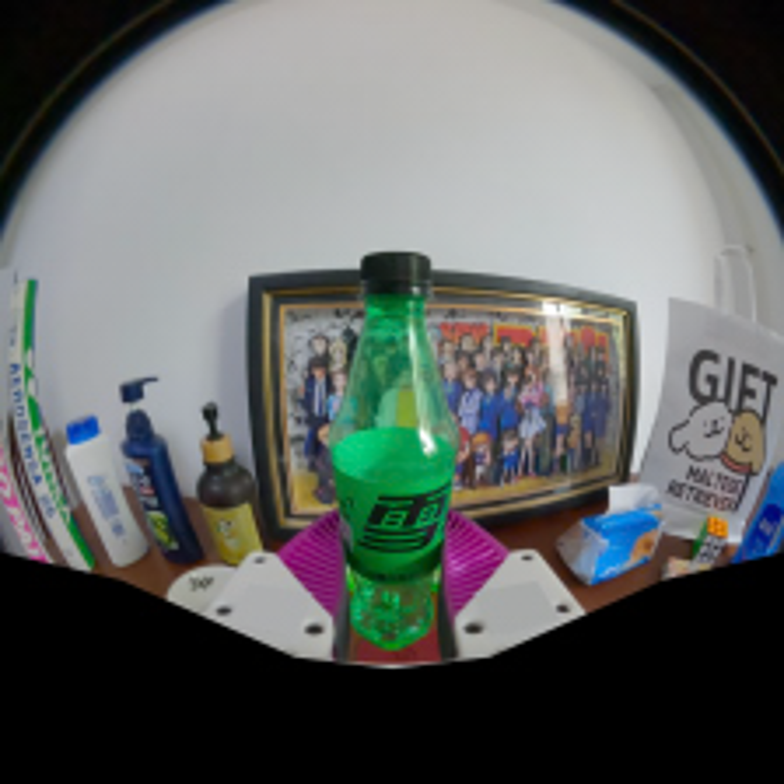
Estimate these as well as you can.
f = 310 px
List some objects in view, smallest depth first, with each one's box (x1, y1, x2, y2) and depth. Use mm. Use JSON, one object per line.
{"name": "dark blue pump bottle", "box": [119, 378, 203, 564], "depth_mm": 245}
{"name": "blue tissue pack", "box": [556, 504, 662, 584], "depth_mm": 250}
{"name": "brown pump bottle", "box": [196, 402, 262, 567], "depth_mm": 279}
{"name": "framed group picture", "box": [248, 270, 637, 539], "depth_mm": 403}

